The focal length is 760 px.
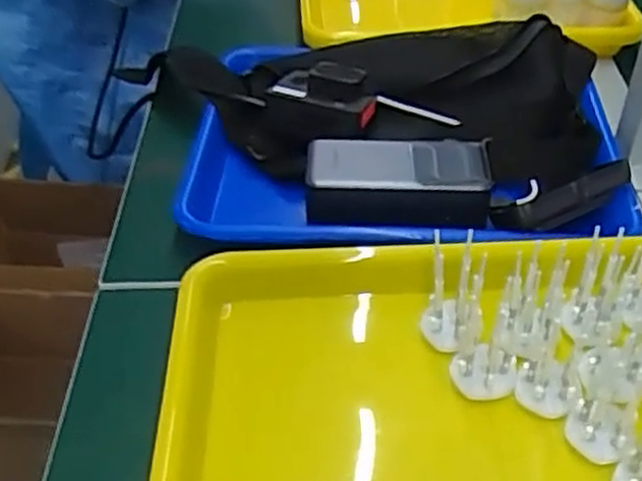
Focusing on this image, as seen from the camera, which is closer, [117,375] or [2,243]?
[117,375]

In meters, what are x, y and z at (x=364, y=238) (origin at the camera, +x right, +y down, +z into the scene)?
(0.031, -0.001, 0.512)

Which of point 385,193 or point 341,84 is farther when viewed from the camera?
point 341,84

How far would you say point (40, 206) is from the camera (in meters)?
1.08

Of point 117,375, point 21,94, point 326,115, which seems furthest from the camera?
point 21,94

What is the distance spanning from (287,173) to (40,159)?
669 mm

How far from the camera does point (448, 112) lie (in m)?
0.62

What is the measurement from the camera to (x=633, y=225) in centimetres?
52.5

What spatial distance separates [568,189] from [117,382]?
33.1 centimetres

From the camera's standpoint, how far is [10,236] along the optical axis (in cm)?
111.9

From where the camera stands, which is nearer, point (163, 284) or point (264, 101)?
point (163, 284)

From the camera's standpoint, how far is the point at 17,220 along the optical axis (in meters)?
1.10

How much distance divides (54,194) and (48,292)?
0.596 ft

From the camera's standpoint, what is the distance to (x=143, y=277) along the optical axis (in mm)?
531

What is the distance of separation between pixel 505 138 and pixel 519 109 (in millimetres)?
42

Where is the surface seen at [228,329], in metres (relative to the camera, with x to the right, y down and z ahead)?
(-0.058, 0.058, 0.506)

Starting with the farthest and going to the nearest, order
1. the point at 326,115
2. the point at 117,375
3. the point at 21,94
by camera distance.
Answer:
1. the point at 21,94
2. the point at 326,115
3. the point at 117,375

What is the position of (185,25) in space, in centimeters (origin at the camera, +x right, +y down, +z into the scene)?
(-14.5, -23.7, 86.9)

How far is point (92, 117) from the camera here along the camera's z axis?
3.564ft

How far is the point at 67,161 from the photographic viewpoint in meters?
1.13

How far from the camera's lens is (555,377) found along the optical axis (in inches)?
17.11

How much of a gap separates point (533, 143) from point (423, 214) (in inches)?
5.19

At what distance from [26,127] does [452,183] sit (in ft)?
2.52
